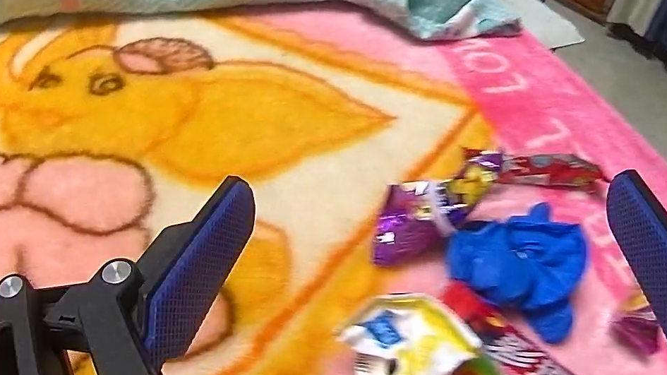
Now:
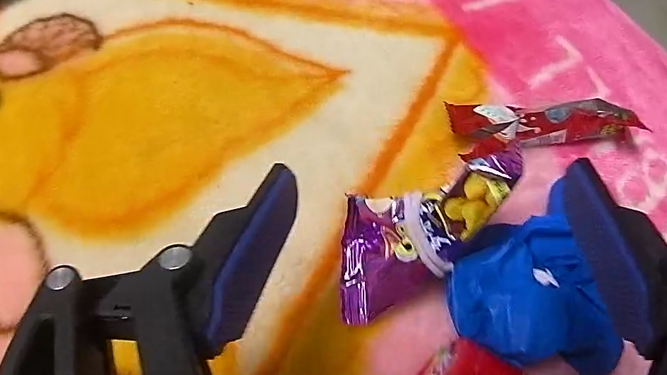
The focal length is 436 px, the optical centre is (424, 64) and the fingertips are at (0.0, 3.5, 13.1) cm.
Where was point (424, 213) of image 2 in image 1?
[440, 190]
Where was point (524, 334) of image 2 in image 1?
[497, 279]
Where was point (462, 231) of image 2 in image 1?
[463, 201]
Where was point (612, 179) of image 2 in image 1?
[581, 216]
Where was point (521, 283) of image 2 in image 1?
[499, 249]
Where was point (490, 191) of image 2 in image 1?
[483, 177]
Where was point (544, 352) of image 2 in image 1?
[510, 301]
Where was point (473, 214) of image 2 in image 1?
[471, 191]
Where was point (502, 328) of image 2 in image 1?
[482, 273]
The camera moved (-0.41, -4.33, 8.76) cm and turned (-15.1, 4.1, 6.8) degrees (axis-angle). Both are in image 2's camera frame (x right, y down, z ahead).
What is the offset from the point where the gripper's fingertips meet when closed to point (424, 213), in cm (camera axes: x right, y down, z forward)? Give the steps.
Same point in image 1: (440, 190)
Lens distortion: small
With the camera's turn undone = (440, 190) rotated by (15.1, -4.1, -6.8) degrees = (416, 71)
Parallax in y = 71 - 213 = -142 px
Pixels from centre = 71 - 64 = 7 px
Depth = (focal length × move down - pixels from centre × move ahead) / parallax = (436 × (-4.33) - 7 × 8.76) / (-142) = (-1887.88 - 61.32) / (-142) = -1949.2 / (-142) = 13.7 cm
Right of the camera ≈ 0.0 cm
Down from the camera ≈ 4.9 cm
From the fingertips = (right, down, depth) - fingertips = (0.0, 4.9, 13.7) - (0.0, 3.5, 13.1) = (0.0, 1.4, 0.6) cm
Is that point where the fingertips would close? maybe
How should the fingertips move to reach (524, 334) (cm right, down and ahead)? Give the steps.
Same point in image 1: (497, 279)
Lens distortion: too large to triangulate
Depth ≈ 12.0 cm
Right of the camera ≈ 3.3 cm
Down from the camera ≈ 8.8 cm
From the fingertips = (right, down, depth) - fingertips = (3.3, 8.8, 12.0) - (0.0, 3.5, 13.1) = (3.3, 5.3, -1.1) cm
Is that point where the fingertips would close? no
